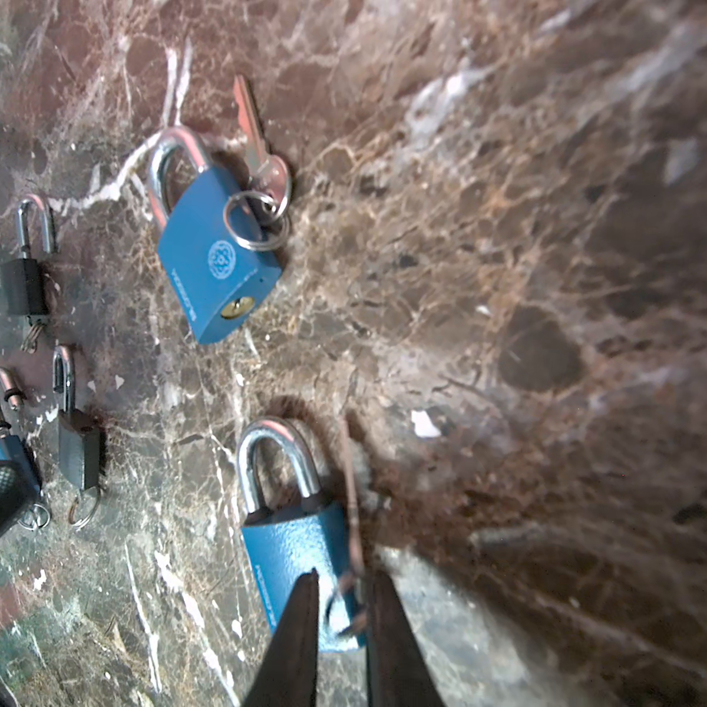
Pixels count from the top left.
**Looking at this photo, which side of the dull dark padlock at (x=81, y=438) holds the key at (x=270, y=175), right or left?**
Right.

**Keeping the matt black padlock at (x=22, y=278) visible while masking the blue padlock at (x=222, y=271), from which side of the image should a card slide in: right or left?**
Right.

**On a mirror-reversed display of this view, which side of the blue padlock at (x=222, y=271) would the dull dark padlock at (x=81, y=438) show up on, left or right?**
Right.

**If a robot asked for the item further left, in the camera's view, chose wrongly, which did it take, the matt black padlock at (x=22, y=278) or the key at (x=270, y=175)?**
The key.

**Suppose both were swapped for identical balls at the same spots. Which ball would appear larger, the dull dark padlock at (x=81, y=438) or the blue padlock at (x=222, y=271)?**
The blue padlock.

